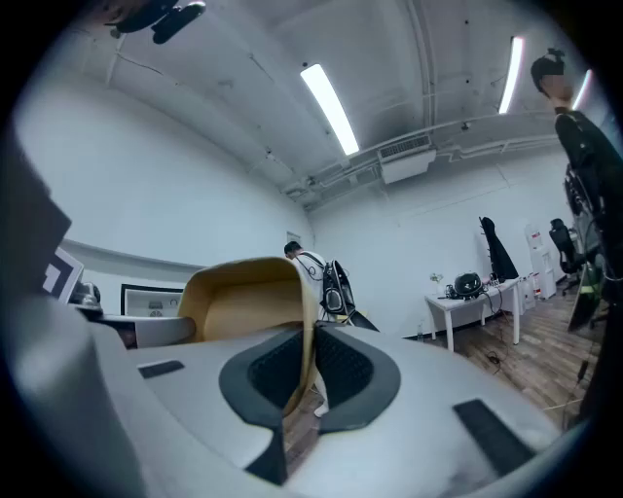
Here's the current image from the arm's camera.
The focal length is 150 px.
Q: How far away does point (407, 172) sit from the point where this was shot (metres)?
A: 2.14m
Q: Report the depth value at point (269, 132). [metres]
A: 1.72m
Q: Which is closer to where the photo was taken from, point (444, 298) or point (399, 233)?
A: point (444, 298)
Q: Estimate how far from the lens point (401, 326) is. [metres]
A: 2.12m
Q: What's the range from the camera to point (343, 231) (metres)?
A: 2.94m
